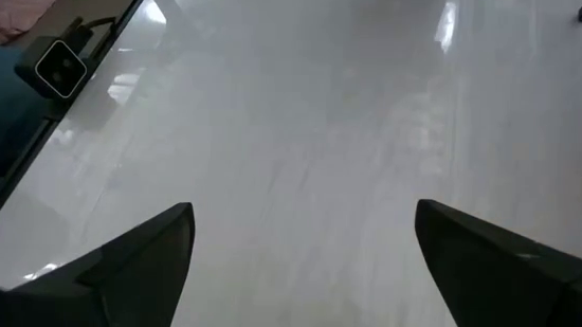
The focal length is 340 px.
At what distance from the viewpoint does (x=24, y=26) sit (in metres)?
1.628

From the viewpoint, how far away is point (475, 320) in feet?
0.274

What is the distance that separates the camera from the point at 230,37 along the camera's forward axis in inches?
14.58

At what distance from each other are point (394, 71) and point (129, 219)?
27.2 cm

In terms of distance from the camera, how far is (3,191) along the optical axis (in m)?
0.303

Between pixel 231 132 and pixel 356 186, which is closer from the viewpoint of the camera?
pixel 356 186

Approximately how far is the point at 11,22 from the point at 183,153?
6.238 ft

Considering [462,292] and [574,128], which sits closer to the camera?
[462,292]

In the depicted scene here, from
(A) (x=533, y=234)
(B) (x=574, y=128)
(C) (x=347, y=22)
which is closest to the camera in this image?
(A) (x=533, y=234)

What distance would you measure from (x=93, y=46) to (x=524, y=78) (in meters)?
0.435

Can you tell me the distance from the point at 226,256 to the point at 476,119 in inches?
9.24

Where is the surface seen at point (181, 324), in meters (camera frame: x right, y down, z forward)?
(-0.078, 0.115, 0.239)

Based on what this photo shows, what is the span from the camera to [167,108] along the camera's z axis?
13.10 inches

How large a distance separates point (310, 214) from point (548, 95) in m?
0.226

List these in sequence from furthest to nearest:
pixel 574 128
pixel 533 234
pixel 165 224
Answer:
pixel 574 128, pixel 533 234, pixel 165 224

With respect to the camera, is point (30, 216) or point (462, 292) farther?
point (30, 216)

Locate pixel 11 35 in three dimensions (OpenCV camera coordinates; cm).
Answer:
(-137.9, -63.1, 159.5)

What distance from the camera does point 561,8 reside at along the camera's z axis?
13.50 inches

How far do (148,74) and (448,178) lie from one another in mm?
306

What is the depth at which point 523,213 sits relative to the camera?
255mm

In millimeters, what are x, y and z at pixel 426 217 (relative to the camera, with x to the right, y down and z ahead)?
(40, 16, 103)

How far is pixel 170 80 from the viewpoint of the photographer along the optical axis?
0.350 metres

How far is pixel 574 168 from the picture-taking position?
0.267 metres
